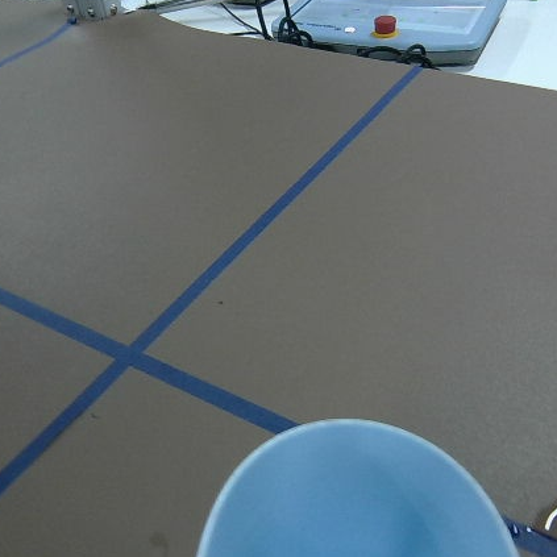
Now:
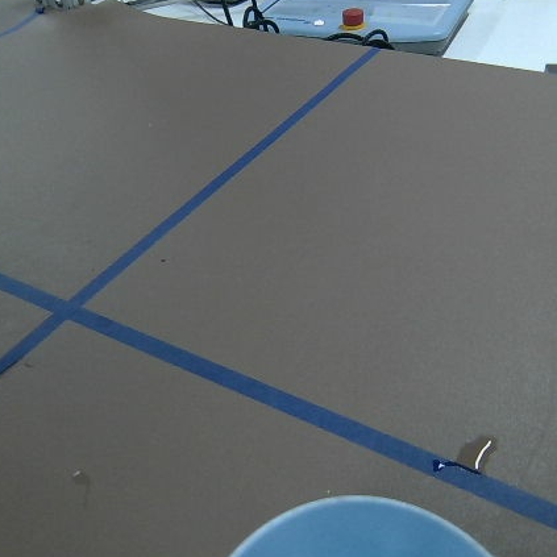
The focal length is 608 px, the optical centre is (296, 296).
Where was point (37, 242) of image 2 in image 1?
[92, 281]
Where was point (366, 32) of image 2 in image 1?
[403, 45]
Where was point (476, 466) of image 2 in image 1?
[552, 532]
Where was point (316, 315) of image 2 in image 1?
[379, 365]
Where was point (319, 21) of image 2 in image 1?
[350, 28]
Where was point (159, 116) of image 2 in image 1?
[203, 142]
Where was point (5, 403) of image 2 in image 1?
[77, 457]
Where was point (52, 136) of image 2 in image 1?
[96, 163]
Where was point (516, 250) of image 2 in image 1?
out of view
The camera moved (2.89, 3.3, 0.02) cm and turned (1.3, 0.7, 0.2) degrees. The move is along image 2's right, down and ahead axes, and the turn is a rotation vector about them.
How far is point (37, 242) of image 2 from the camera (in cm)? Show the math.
Same point in image 1: (92, 281)
Lens distortion: small
Corrected for the turn = (92, 281) rotated by (-1.3, -0.7, -0.2) degrees = (84, 295)
Disparity in y = 295 - 242 = 53 px
Pixels from centre = 295 - 296 = -1 px
Depth = (focal length × move down - pixels from centre × move ahead) / disparity = (608 × 3.3 - (-1) × 0.02) / 53 = (2006.4 - (-0.02)) / 53 = 2006.42 / 53 = 37.9 cm
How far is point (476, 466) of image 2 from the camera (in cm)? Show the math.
Same point in image 1: (552, 532)
Lens distortion: small
Corrected for the turn = (552, 532) rotated by (-1.3, -0.7, -0.2) degrees = (546, 546)
Disparity in y = 546 - 466 = 80 px
Pixels from centre = 546 - 296 = 250 px
Depth = (focal length × move down - pixels from centre × move ahead) / disparity = (608 × 3.3 - 250 × 0.02) / 80 = (2006.4 - 5) / 80 = 2001.4 / 80 = 25.0 cm
